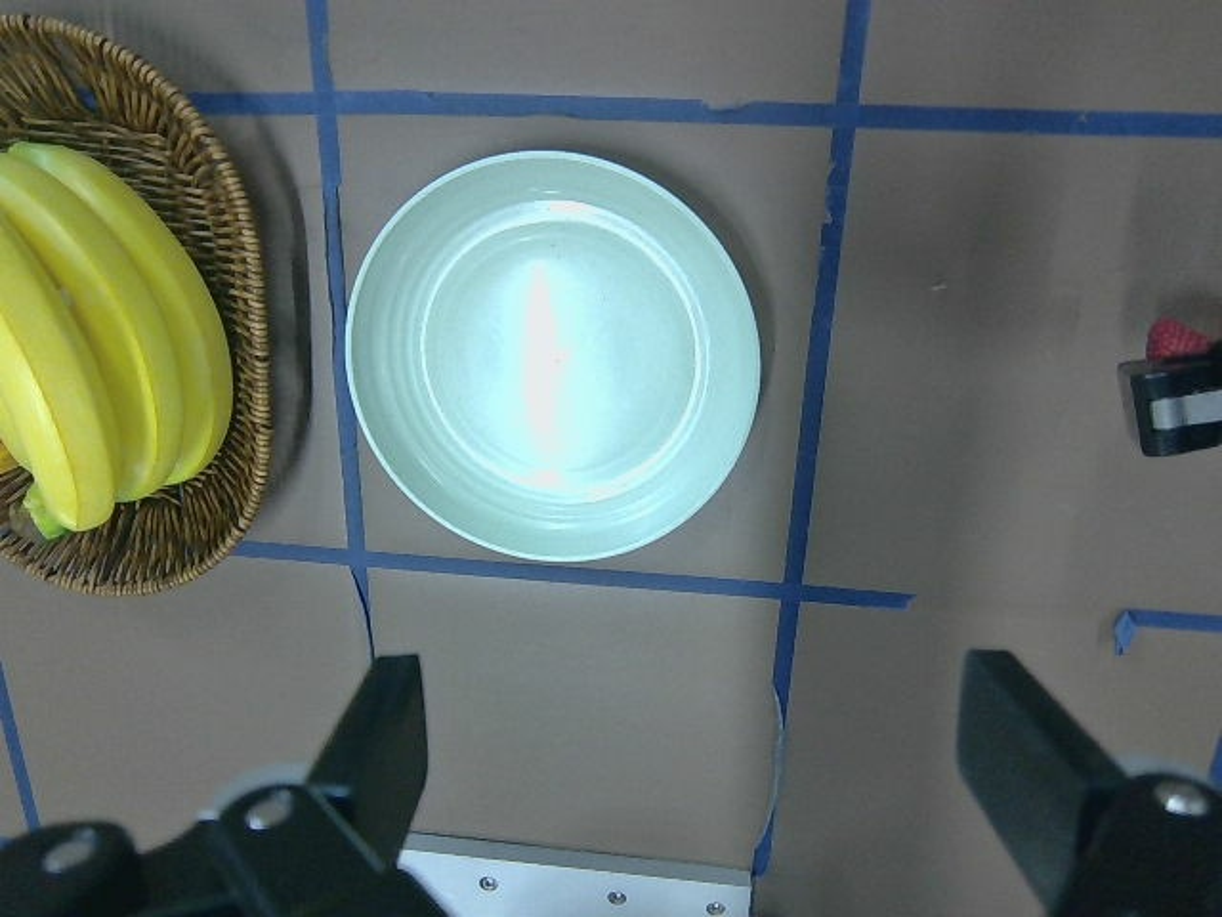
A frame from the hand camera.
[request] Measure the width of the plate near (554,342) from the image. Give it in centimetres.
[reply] 19.6 cm
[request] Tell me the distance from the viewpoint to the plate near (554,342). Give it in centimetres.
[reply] 43.4 cm
